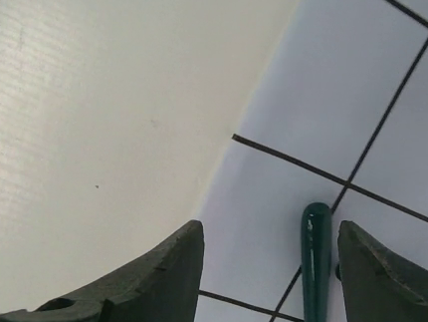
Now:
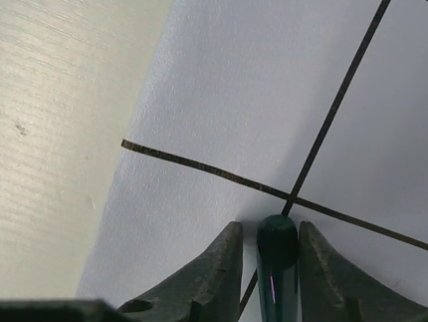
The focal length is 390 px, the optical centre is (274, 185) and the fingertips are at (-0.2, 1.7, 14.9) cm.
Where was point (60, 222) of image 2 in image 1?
[172, 197]
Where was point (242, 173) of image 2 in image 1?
[314, 164]
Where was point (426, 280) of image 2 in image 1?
out of view
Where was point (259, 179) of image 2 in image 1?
[325, 169]
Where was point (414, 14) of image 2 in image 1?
out of view
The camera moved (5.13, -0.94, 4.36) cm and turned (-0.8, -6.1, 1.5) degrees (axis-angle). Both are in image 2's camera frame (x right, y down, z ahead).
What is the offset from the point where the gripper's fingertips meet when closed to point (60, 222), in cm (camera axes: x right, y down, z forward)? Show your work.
In image 1: (172, 197)
Lens distortion: small
Corrected for the turn = (172, 197) rotated by (0.8, 6.1, -1.5) degrees = (216, 193)
Parallax in x = 216 − 60 = 156 px
Pixels from centre = 216 − 274 = -58 px
Depth = (focal length × move right − pixels from centre × move ahead) / parallax = (390 × 5.13 − (-58) × 4.36) / 156 = (2000.7 − (-252.88)) / 156 = 2253.58 / 156 = 14.4 cm
Right of the camera = (x − centre x) × depth / focal length = (60 − 274) × 14.4 / 390 = -7.9 cm
Down from the camera = (y − centre y) × depth / focal length = (222 − 185) × 14.4 / 390 = 1.4 cm
From the fingertips = (right, down, depth) − fingertips = (-7.9, 1.4, 14.4) − (-0.2, 1.7, 14.9) = (-7.7, -0.3, -0.5) cm
Between the fingers? no
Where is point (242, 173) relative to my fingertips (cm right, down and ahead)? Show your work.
In image 1: (314, 164)
Lens distortion: small
Corrected for the turn = (314, 164) rotated by (0.8, 6.1, -1.5) degrees = (356, 157)
Parallax in x = 356 − 242 = 114 px
Pixels from centre = 356 − 274 = 82 px
Depth = (focal length × move right − pixels from centre × move ahead) / parallax = (390 × 5.13 − 82 × 4.36) / 114 = (2000.7 − 357.52) / 114 = 1643.18 / 114 = 14.4 cm
Right of the camera = (x − centre x) × depth / focal length = (242 − 274) × 14.4 / 390 = -1.2 cm
Down from the camera = (y − centre y) × depth / focal length = (173 − 185) × 14.4 / 390 = -0.4 cm
From the fingertips = (right, down, depth) − fingertips = (-1.2, -0.4, 14.4) − (-0.2, 1.7, 14.9) = (-1.0, -2.1, -0.5) cm
Between the fingers? maybe
